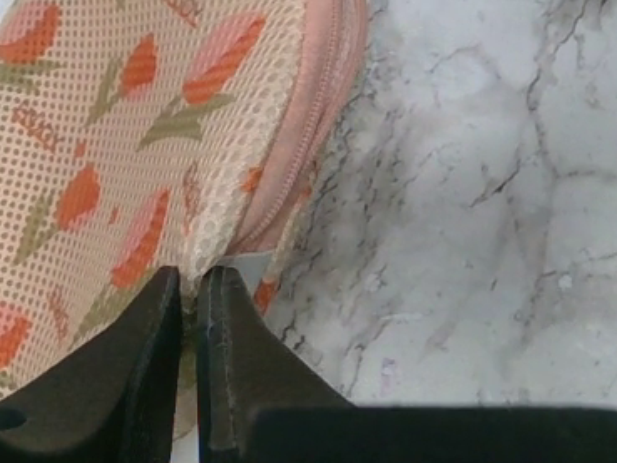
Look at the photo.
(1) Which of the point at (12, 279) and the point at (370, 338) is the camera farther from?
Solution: the point at (370, 338)
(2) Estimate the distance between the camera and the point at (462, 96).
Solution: around 310 millimeters
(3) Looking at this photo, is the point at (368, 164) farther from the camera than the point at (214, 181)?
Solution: yes
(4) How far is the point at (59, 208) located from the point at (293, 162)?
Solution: around 89 millimeters
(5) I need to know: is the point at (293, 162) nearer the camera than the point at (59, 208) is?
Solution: yes
